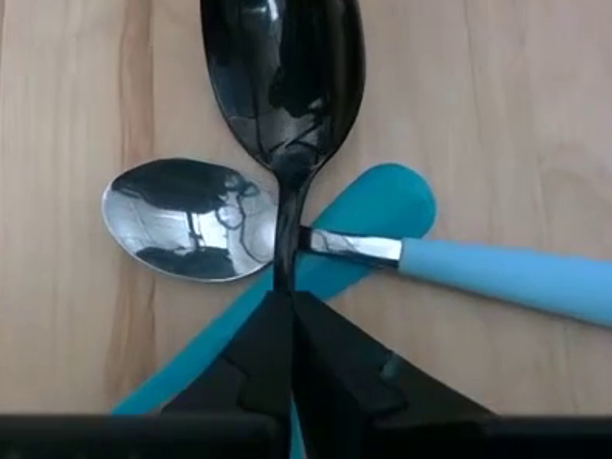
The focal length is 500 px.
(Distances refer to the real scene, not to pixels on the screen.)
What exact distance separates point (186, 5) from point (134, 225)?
0.213ft

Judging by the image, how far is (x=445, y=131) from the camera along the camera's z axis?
12.5 centimetres

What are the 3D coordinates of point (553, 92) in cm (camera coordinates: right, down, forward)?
(5.7, -3.2, 12.5)

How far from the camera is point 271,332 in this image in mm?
83

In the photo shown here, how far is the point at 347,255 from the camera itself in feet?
0.387

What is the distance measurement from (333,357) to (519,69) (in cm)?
8.9

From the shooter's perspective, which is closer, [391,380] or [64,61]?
[391,380]

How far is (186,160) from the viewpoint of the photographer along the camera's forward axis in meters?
0.118

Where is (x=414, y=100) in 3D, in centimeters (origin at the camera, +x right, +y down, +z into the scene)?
(2.6, -3.2, 12.7)

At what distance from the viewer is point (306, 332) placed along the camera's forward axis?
8.6 centimetres

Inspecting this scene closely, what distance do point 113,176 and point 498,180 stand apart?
0.312 ft

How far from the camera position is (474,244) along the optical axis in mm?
121

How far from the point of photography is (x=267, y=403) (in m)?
0.060

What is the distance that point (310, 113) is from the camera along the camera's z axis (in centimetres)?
11.5

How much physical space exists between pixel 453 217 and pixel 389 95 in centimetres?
3.4

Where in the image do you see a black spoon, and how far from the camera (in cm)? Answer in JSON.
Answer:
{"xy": [279, 50], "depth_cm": 11.4}

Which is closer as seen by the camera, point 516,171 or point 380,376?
point 380,376

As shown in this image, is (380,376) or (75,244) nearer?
(380,376)
